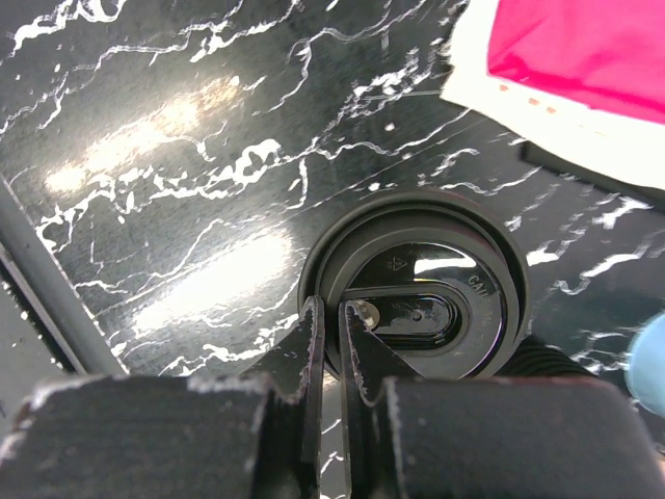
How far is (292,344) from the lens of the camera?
0.325 ft

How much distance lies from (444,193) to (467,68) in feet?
0.68

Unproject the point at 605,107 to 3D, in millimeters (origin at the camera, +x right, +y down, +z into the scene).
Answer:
(196, -106, 293)

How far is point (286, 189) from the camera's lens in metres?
0.33

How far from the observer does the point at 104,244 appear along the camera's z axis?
1.069 ft

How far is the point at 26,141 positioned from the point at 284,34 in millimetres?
216

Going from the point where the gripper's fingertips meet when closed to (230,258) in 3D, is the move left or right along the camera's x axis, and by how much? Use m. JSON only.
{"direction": "left", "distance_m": 0.085}

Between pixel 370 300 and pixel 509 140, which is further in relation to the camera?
pixel 509 140

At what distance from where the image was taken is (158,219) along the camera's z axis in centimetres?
32.6

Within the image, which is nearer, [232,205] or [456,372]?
[456,372]

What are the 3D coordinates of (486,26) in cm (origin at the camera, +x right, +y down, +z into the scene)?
(10.7, -16.2, 28.8)

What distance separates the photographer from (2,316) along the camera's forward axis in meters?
0.33

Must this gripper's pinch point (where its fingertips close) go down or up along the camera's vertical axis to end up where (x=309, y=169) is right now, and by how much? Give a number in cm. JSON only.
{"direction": "up", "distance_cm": 8.7}

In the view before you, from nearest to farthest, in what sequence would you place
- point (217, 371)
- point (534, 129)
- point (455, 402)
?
point (455, 402) → point (534, 129) → point (217, 371)

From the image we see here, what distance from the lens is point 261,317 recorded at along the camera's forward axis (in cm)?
34.2

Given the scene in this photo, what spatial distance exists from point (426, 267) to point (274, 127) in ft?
0.73

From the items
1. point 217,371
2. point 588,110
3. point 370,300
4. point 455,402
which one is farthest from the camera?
point 217,371

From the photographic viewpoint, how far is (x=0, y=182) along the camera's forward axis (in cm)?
31.6

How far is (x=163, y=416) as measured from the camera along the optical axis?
0.03 m

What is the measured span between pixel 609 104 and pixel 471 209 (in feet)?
0.75

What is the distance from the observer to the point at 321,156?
0.33 metres

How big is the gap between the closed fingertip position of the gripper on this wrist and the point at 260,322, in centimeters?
20.7

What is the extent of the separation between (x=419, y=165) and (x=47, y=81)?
0.29 m

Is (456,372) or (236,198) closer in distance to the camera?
(456,372)

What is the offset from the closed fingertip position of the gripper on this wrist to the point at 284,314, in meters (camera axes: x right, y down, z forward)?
(-0.042, 0.032, 0.194)

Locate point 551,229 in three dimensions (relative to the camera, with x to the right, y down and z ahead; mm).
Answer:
(184, -21, 347)

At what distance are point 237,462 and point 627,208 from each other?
40.9cm
